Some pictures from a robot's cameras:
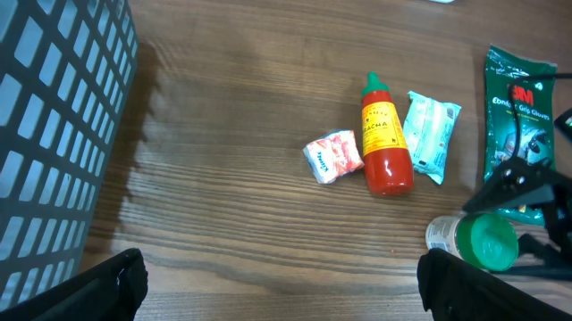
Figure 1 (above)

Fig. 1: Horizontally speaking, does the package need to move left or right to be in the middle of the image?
left
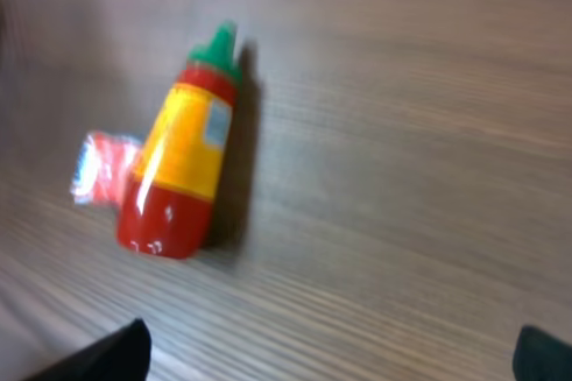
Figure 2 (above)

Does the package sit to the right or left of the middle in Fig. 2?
left
